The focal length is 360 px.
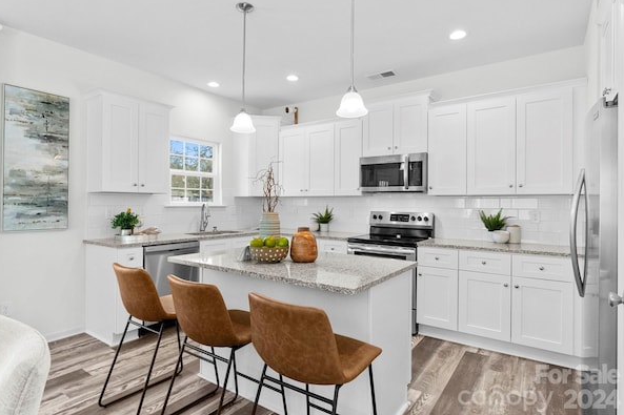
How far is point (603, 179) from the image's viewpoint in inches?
60.6

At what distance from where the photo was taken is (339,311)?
1.98 meters

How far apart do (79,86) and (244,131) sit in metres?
2.04

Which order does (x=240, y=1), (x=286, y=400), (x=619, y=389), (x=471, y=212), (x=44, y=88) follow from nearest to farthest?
(x=619, y=389), (x=286, y=400), (x=240, y=1), (x=44, y=88), (x=471, y=212)

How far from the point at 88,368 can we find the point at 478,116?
4072 mm

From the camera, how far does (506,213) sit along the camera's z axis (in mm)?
3741

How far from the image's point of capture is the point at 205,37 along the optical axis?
3.20 meters

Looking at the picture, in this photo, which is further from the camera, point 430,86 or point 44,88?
point 430,86

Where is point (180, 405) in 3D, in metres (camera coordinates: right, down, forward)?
(-0.83, 1.25, 2.30)

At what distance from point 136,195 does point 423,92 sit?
10.9 feet

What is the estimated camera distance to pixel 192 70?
4007mm

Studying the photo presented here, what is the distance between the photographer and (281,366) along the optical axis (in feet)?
4.98

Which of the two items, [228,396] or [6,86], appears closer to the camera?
[228,396]

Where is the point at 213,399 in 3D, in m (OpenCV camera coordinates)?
(-0.64, 1.25, 2.37)

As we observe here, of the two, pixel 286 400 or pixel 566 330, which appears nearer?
pixel 286 400

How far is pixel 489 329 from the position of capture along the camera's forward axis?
324 centimetres

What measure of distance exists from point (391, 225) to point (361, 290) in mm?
2883

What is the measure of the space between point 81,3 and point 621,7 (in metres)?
3.33

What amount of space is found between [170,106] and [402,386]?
354 cm

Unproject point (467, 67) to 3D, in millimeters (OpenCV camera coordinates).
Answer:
(1675, -1509, 3921)

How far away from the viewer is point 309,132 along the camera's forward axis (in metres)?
4.84

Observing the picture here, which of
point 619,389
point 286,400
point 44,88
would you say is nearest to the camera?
point 619,389

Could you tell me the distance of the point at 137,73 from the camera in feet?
13.0
